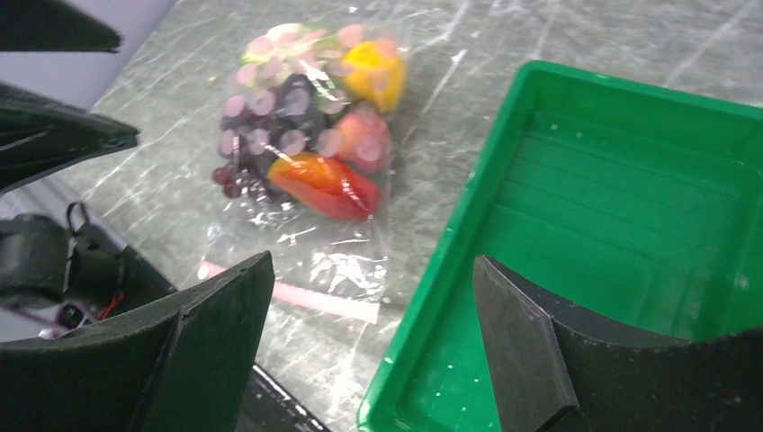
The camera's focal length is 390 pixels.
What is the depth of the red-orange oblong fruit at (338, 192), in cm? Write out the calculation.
True size ≈ 10.5 cm
Opposite edges: (283, 157), (372, 213)
Apparent size = √((372 - 283)² + (213 - 157)²) = 105 px
Depth = focal length · true size / apparent size = 390 · 10.5 / 105 = 39.0 cm
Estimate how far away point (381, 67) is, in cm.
39.2
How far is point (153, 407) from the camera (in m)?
0.074
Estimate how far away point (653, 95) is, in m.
0.332
